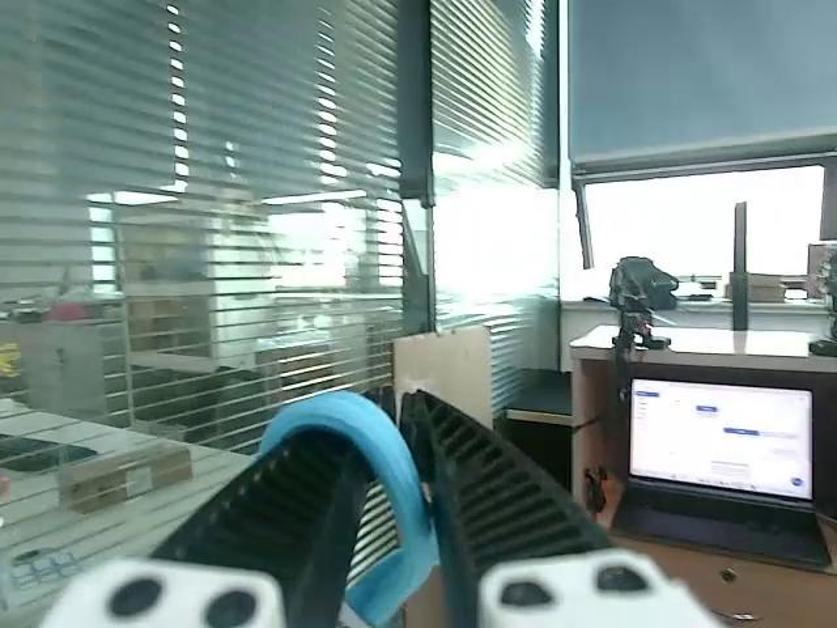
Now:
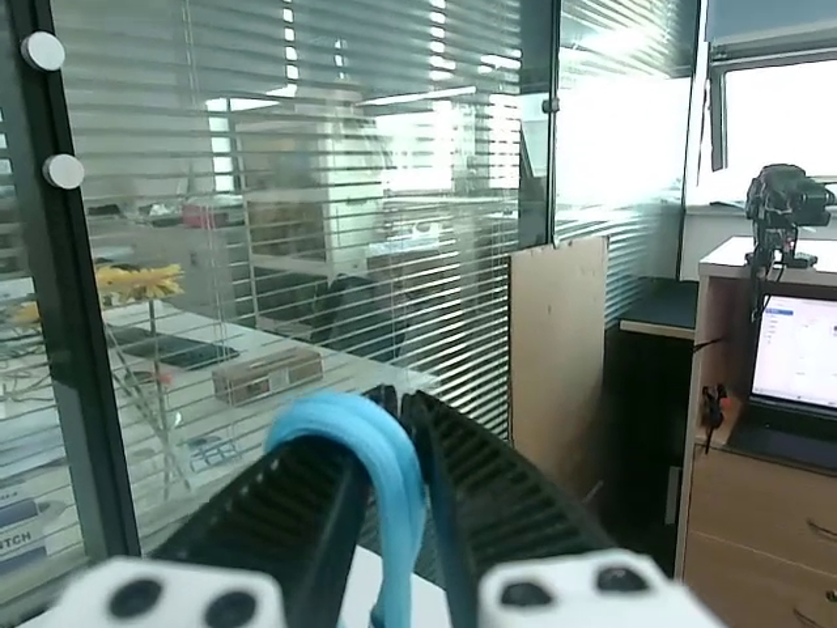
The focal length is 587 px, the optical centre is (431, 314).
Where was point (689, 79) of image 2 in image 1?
[556, 189]
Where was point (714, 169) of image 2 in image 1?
[585, 268]
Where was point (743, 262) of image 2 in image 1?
[610, 345]
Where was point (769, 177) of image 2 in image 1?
[625, 267]
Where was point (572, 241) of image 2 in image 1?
[454, 330]
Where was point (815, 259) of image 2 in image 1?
[669, 341]
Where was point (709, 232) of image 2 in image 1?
[584, 325]
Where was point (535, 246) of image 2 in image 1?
[418, 333]
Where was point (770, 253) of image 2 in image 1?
[631, 335]
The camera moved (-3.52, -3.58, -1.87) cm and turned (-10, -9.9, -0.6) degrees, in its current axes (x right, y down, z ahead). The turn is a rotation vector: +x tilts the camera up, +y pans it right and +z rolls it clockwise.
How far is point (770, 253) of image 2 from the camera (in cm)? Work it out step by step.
In image 1: (631, 335)
Lens distortion: small
With the camera's turn undone = (631, 335) rotated by (10, 9.9, 0.6) degrees = (756, 232)
Parallax in y = 232 − 253 = -21 px
Pixels from centre = 232 − 314 = -82 px
Depth = (focal length × move down − pixels from centre × move ahead) ÷ parallax = (587 × (-3.58) − (-82) × (-1.87)) ÷ (-21) = (-2101.46 − 153.34) ÷ (-21) = -2254.8 ÷ (-21) = 107.4 cm
